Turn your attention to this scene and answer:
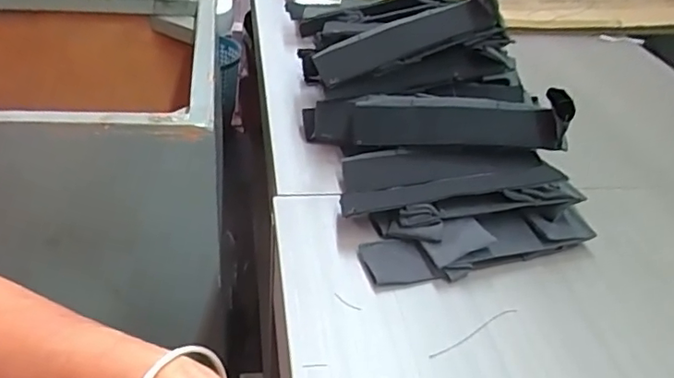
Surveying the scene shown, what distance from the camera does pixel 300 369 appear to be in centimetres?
36.8

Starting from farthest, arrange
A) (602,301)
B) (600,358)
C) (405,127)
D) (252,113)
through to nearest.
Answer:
1. (252,113)
2. (405,127)
3. (602,301)
4. (600,358)

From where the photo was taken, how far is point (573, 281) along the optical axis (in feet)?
1.500

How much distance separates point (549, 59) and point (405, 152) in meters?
0.510

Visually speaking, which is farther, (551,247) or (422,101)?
(422,101)

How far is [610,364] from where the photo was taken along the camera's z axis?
39.6 cm

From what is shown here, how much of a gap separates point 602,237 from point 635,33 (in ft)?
1.807

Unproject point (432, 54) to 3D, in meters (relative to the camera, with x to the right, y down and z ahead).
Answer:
(0.095, -0.134, 0.564)

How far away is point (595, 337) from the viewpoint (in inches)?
16.23

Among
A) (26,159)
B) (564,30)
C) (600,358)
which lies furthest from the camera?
(564,30)

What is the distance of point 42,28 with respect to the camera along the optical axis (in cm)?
91.8

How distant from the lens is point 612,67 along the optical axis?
0.913m

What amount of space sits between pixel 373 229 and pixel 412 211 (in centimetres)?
3.9

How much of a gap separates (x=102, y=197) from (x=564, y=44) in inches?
28.34

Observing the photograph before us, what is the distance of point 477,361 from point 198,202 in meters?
0.368

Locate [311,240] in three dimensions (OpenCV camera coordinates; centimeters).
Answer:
(-2.1, 4.3, 47.4)

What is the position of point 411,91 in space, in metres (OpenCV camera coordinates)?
(0.074, -0.097, 0.560)

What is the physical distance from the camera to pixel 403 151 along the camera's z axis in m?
0.527

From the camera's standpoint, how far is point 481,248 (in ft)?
1.451

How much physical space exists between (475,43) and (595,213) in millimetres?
204

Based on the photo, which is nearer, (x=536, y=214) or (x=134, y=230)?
(x=536, y=214)

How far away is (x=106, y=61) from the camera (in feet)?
3.117

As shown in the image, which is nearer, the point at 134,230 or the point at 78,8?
the point at 134,230
